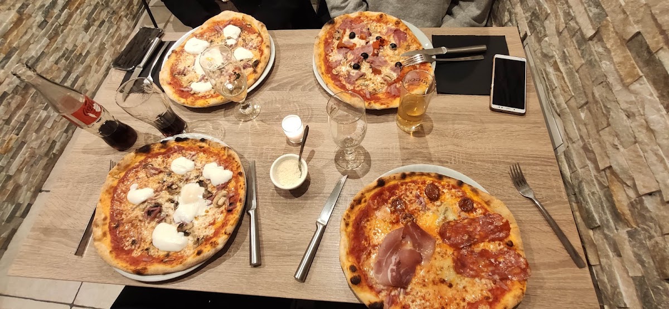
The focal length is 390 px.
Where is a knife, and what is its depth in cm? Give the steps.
Location: (319, 231)
Endpoints: (297, 279), (344, 175)
Apparent size = √((344 - 297)² + (279 - 175)²) = 114 px
Actual size ≈ 17.6 cm
Distance = focal length · actual size / apparent size = 390 · 17.6 / 114 = 60.2 cm
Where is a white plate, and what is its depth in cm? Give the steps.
Location: (195, 267)
Endpoints: (154, 281), (208, 136)
Apparent size = √((208 - 154)² + (281 - 136)²) = 155 px
Actual size ≈ 23.7 cm
Distance = focal length · actual size / apparent size = 390 · 23.7 / 155 = 59.6 cm
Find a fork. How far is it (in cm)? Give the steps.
Location: (546, 215)
Endpoints: (509, 167), (583, 266)
Apparent size = √((583 - 509)² + (266 - 167)²) = 124 px
Actual size ≈ 19.6 cm
Distance = focal length · actual size / apparent size = 390 · 19.6 / 124 = 61.6 cm
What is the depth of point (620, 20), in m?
0.585
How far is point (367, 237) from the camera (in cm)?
59.5
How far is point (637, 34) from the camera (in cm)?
55.4
